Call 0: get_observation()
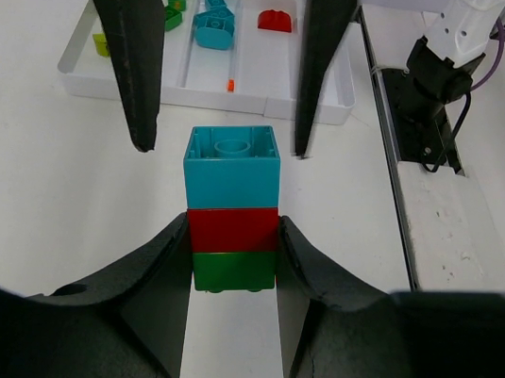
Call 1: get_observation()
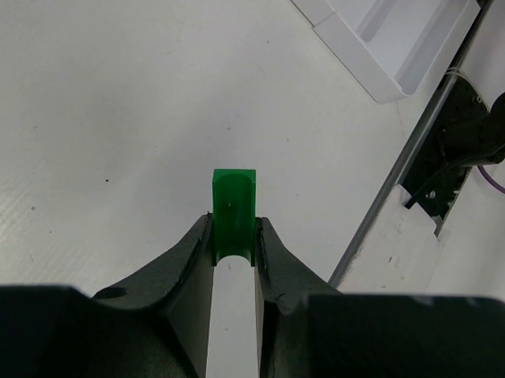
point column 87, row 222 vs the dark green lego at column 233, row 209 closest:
the dark green lego at column 233, row 209
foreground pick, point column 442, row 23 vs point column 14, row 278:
point column 14, row 278
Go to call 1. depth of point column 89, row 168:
30.7 centimeters
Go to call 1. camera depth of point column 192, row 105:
34.8 centimeters
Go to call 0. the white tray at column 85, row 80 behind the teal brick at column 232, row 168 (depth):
39.3 centimeters
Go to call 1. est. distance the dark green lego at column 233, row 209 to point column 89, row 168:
21.3 centimeters
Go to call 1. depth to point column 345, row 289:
42.0 centimeters
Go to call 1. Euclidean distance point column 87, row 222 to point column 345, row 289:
28.2 centimeters
